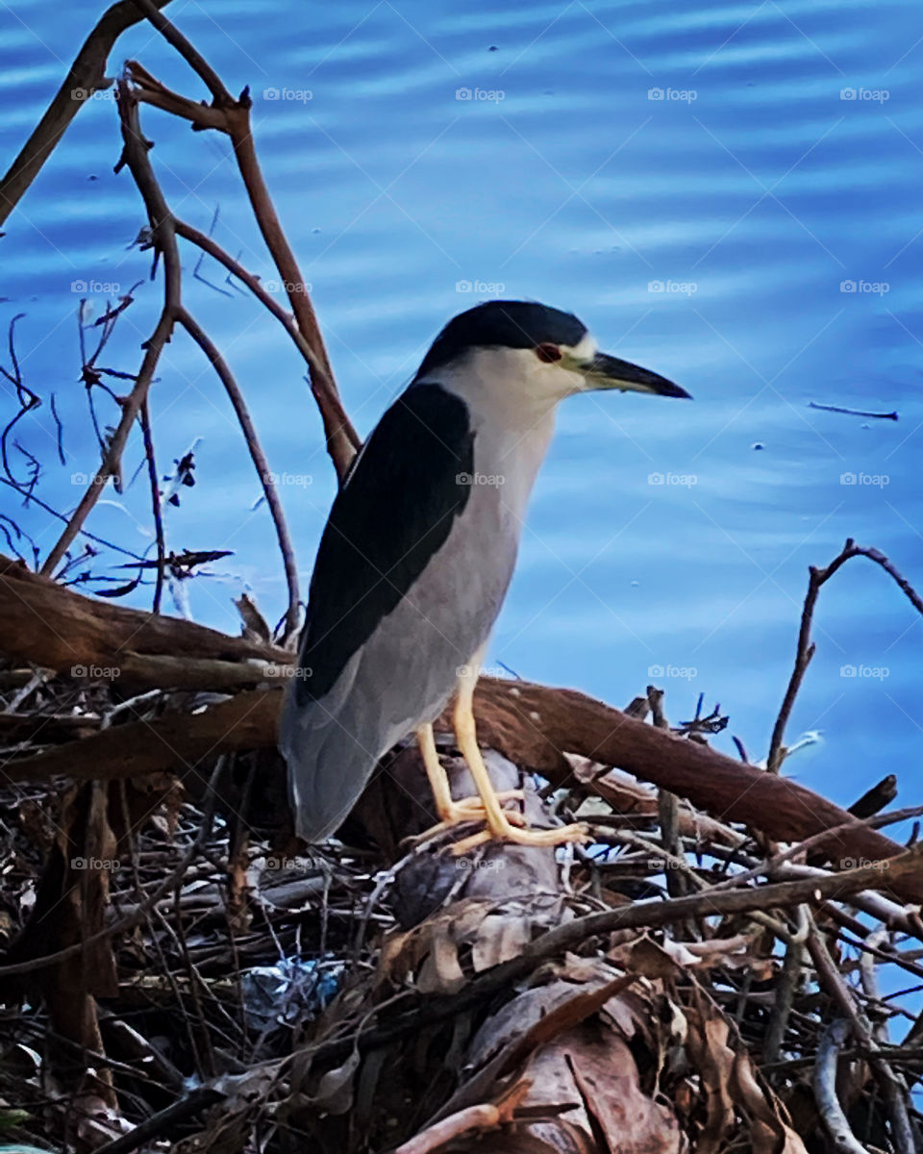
Prompt: What's the range from the camera to the black-crowned night heron, in centimeters? Digits only.
Response: 139

Prompt: Tell me the distance between the camera and the curved branch at (161, 330). Answer in centimeters. Digits only.
Response: 161

Prompt: What distance is there between the curved branch at (161, 330) and the black-crowned night heron at (432, 560), in centimeters? Digits only.
Response: 36

